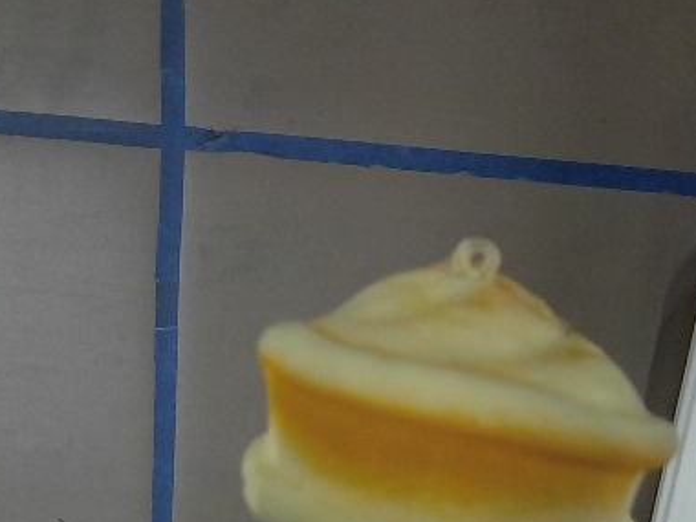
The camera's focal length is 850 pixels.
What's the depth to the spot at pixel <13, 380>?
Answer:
389 mm
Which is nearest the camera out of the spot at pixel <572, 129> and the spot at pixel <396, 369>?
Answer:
The spot at pixel <396, 369>
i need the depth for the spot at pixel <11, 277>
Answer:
377 mm
